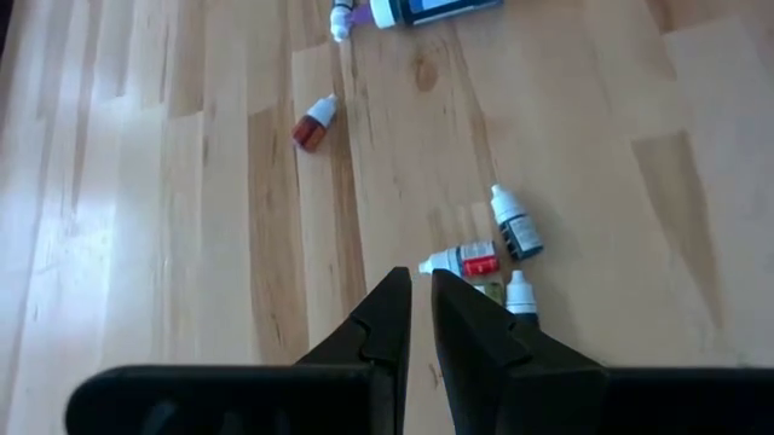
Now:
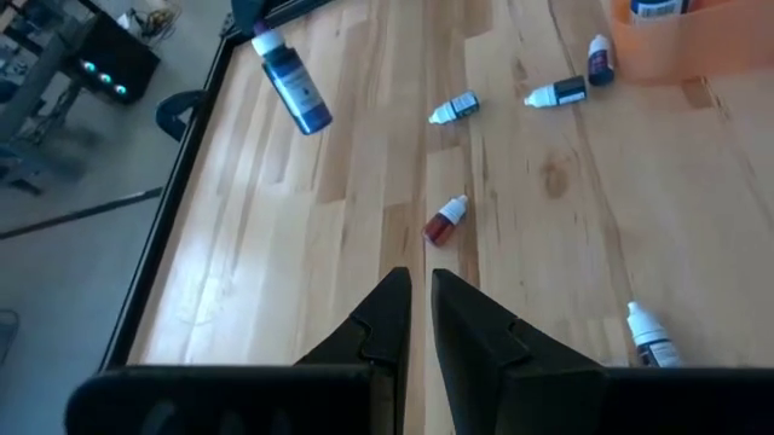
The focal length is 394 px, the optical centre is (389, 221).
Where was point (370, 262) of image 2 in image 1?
[238, 177]
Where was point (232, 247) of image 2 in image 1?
[70, 179]
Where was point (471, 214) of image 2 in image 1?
[341, 114]
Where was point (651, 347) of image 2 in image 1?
[510, 223]
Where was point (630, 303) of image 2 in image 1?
[493, 187]
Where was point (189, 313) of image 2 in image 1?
[24, 261]
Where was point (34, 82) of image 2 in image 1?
out of view
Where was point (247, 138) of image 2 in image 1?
[68, 43]
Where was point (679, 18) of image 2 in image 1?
out of view
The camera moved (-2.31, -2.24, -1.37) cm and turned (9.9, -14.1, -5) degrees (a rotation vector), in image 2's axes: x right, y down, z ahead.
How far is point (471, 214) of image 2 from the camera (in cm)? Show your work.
Same point in image 1: (341, 114)
Lens distortion: small
Without the rotation = (341, 114) rotated by (-9.9, 14.1, 5) degrees = (445, 185)
Parallax in y = 185 - 214 = -29 px
Pixels from centre = 185 - 221 = -36 px
Depth = (focal length * move down - pixels from centre * move ahead) / parallax = (394 * (-2.24) - (-36) * (-1.37)) / (-29) = (-882.56 - 49.32) / (-29) = -931.88 / (-29) = 32.1 cm
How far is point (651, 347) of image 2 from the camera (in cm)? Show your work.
Same point in image 1: (510, 223)
Lens distortion: small
Without the rotation = (510, 223) rotated by (-9.9, 14.1, 5) degrees = (627, 313)
Parallax in y = 313 - 347 = -34 px
Pixels from centre = 313 - 221 = 92 px
Depth = (focal length * move down - pixels from centre * move ahead) / parallax = (394 * (-2.24) - 92 * (-1.37)) / (-34) = (-882.56 - (-126.04)) / (-34) = -756.52 / (-34) = 22.3 cm
